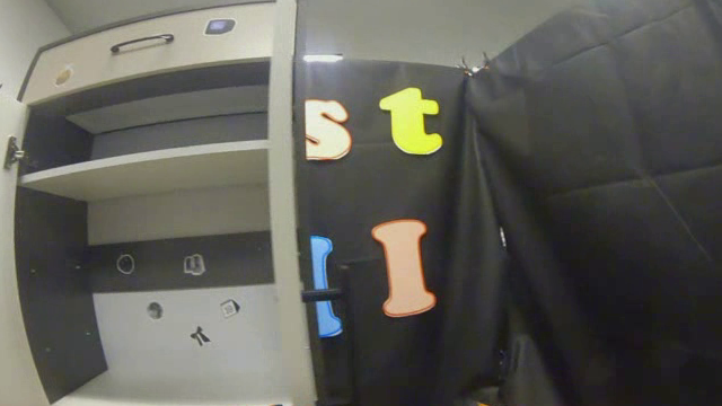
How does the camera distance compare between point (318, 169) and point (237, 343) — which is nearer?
point (237, 343)

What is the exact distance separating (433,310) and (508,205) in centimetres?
42.8

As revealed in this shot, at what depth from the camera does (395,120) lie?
115.5 cm

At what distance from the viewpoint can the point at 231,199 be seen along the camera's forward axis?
2.313ft

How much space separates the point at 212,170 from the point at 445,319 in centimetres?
85.9

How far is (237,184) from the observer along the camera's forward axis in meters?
0.682

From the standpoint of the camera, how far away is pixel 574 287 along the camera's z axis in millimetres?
750

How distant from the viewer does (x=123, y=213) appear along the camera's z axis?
64.2 centimetres

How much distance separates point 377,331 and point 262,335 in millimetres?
411

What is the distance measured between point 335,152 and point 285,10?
32.14 inches

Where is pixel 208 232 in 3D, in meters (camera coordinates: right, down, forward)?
(-0.308, 0.060, 0.683)

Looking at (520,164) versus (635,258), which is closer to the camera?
(635,258)

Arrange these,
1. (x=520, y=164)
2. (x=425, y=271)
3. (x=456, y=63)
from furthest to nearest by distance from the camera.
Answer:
(x=456, y=63), (x=425, y=271), (x=520, y=164)

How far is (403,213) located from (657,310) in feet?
2.473

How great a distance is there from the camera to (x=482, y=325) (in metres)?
1.015

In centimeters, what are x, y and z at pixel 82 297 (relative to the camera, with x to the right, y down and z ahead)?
(-56.3, 18.3, 54.7)

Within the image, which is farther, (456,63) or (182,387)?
(456,63)

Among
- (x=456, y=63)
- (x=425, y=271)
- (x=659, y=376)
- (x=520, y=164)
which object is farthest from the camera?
(x=456, y=63)

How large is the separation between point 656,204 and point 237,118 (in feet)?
2.745

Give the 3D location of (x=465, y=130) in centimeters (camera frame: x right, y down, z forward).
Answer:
(35.8, -29.7, 121.0)

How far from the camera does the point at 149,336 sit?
617 mm

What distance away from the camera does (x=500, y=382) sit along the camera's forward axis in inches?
37.68

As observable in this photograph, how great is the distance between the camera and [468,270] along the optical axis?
1073mm
